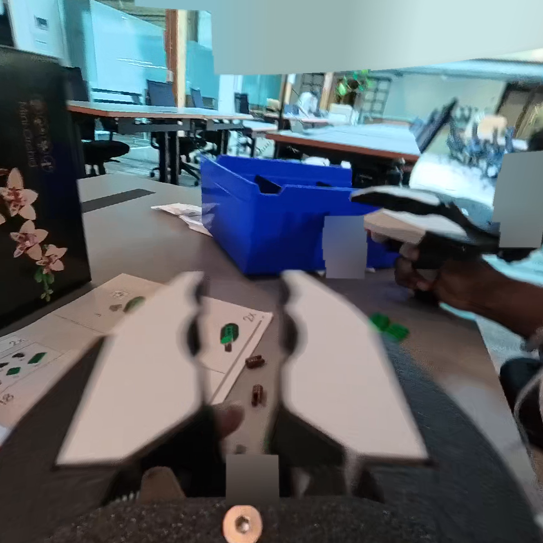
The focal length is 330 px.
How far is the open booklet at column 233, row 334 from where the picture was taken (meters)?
~0.283 meters
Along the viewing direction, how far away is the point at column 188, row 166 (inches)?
~153.1 inches
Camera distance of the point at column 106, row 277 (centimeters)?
~34.2 centimeters
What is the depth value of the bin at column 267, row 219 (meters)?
~0.346 meters
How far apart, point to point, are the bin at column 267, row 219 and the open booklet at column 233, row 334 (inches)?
~5.0 inches
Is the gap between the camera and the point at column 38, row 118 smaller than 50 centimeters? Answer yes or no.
yes
